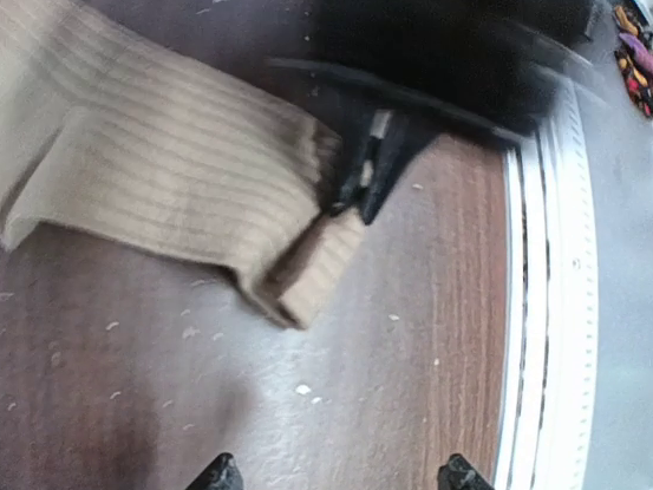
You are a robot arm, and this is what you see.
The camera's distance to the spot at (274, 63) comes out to 16.1 centimeters.
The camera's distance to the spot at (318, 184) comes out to 15.5 centimeters.
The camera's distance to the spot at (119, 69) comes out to 12.7 centimeters.
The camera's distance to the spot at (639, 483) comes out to 31.4 centimeters.
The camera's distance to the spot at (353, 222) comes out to 14.8 centimeters.
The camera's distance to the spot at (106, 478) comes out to 10.2 centimeters.
